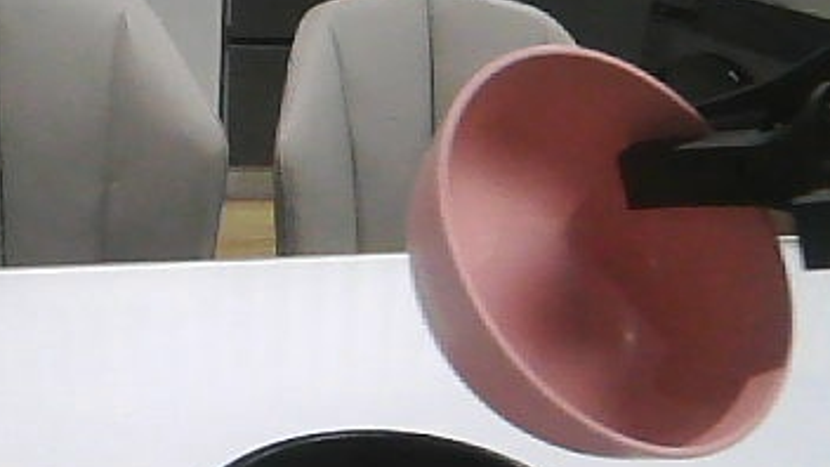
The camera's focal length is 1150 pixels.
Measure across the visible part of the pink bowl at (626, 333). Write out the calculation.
Physical span ≈ 12.9 cm
Opposite edges: (469, 80), (715, 449)
Span in pixels = sqrt((715 - 469)^2 + (449 - 80)^2) = 443 px
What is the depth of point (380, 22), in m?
1.410
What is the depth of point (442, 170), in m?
0.325
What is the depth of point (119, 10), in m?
1.328
